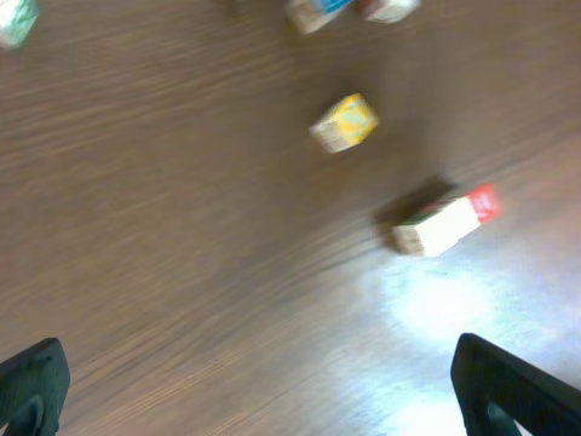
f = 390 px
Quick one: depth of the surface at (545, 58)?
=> Roughly 470 mm.
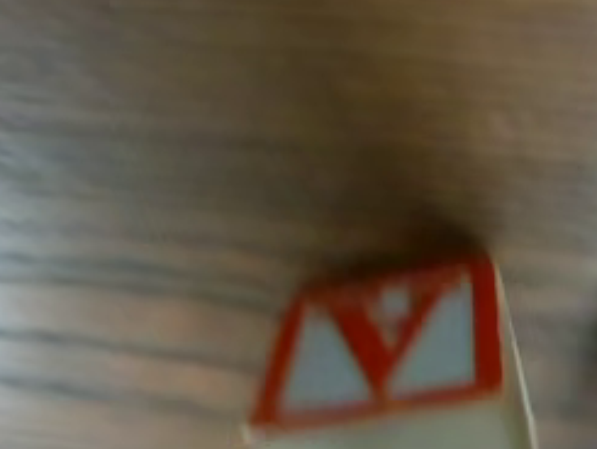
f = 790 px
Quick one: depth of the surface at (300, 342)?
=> Roughly 105 mm.
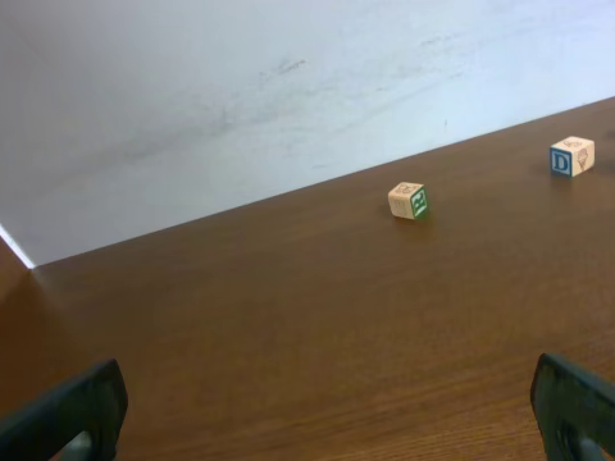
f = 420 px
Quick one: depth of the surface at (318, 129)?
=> Roughly 587 mm.
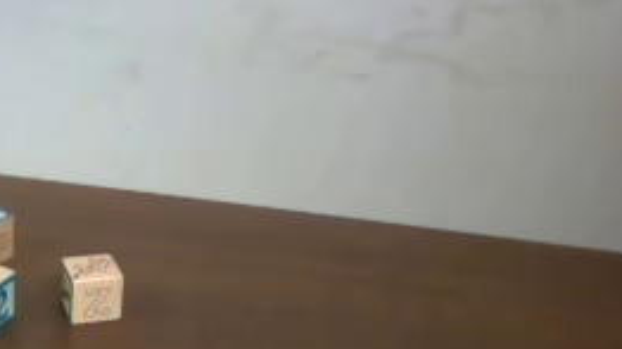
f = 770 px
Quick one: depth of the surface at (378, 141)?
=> Roughly 624 mm.
